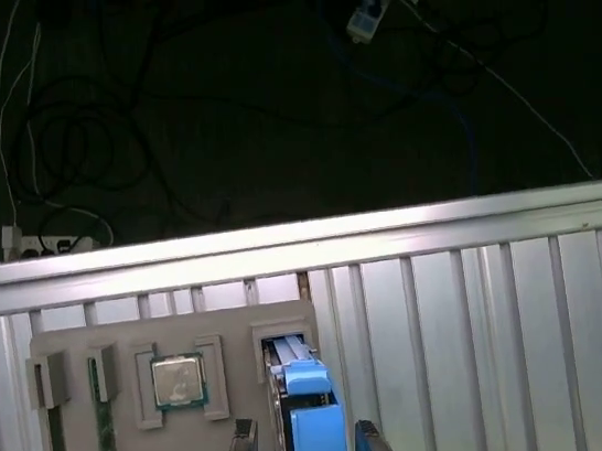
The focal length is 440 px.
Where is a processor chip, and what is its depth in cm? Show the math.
Pixel: (179, 383)
Edges: (176, 356), (181, 406)
Size in pixels = sqrt((181 - 176)**2 + (406 - 356)**2) = 50 px
True size ~ 3.5 cm
Depth = focal length * true size / size in pixels = 440 * 3.5 / 50 = 30.8 cm
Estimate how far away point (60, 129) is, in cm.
113.6
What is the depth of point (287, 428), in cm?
17.0
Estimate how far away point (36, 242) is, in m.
1.11
